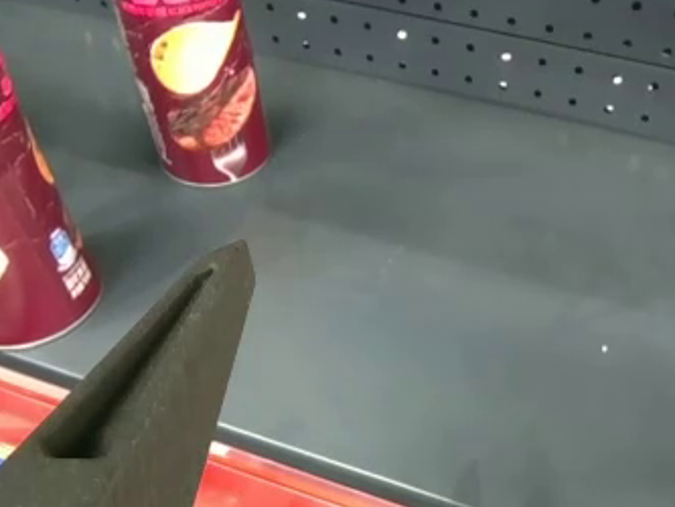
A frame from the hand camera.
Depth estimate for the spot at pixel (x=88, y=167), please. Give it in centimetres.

Approx. 43.6 centimetres

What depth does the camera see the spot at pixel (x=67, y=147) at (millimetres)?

Approx. 453 millimetres

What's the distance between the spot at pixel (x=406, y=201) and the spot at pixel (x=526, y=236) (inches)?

Approx. 2.9 inches

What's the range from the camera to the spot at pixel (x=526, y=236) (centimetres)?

Approx. 36.5 centimetres

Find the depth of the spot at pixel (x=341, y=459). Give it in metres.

Approx. 0.276 metres

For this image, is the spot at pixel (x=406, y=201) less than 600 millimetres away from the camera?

Yes

